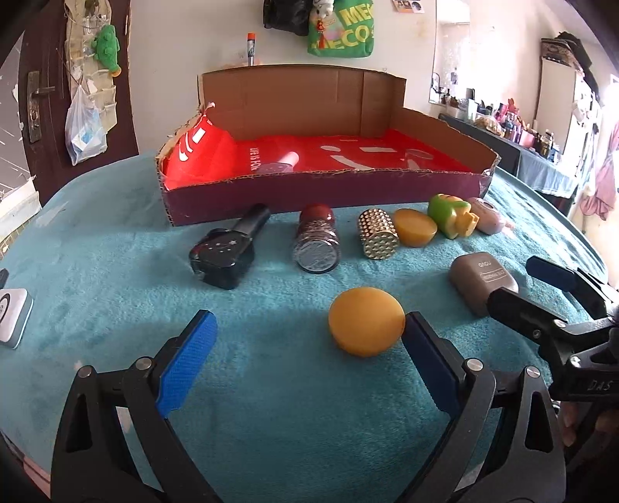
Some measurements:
Q: How much depth separates the point at (139, 291) from the point at (270, 65)? (Unit: inches) Leave out the unit.
A: 6.9
Q: Depth estimate for the point at (320, 283), please. (Unit: inches) Leave out the unit.
A: 5.6
Q: How much distance separates the camera from the orange puck near (366, 321)? (Unit: inches) Leave out the unit.
A: 4.0
Q: From where this photo was taken, how far away is the point at (237, 248)? (Unit: inches) Leave out the unit.
A: 5.4
Q: What's the camera's distance to the point at (500, 170)? (Unit: inches) Leave out the unit.
A: 14.7
Q: The point at (390, 344) nearer to the lens than the point at (405, 194)?
A: Yes
